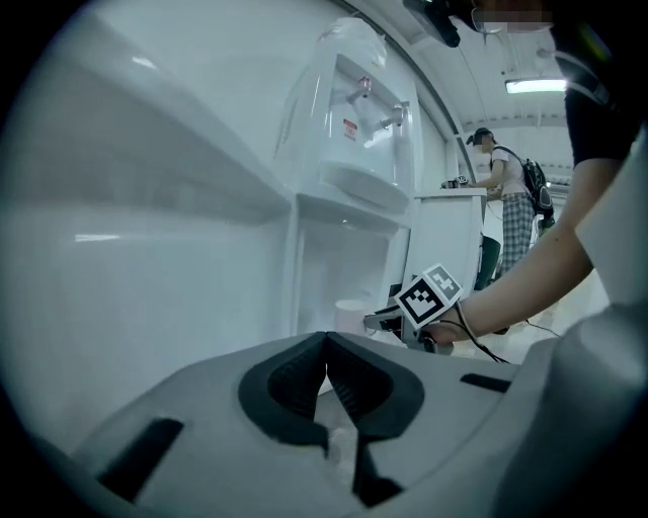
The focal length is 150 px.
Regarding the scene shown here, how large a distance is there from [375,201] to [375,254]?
151mm

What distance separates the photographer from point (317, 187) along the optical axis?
0.199 meters

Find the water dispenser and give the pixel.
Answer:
(350, 131)

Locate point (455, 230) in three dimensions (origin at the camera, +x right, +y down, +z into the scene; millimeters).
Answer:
(832, -177, 793)

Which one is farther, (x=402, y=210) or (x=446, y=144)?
(x=446, y=144)

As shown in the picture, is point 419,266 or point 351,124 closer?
point 351,124

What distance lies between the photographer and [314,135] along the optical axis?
0.619ft

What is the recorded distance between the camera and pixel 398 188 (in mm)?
242

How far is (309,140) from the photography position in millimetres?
187

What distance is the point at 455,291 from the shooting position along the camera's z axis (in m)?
0.192

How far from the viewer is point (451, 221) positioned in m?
0.811

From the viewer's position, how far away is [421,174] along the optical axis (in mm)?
1097

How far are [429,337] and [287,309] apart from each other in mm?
255

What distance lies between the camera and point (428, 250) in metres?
0.935

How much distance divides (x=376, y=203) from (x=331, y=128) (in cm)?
15.7

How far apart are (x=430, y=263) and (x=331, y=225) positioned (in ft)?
3.173

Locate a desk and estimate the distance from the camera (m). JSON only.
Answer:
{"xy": [447, 198], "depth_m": 0.818}

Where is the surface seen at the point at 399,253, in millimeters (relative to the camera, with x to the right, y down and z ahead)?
(520, -30, 998)

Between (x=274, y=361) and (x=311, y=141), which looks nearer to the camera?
(x=274, y=361)
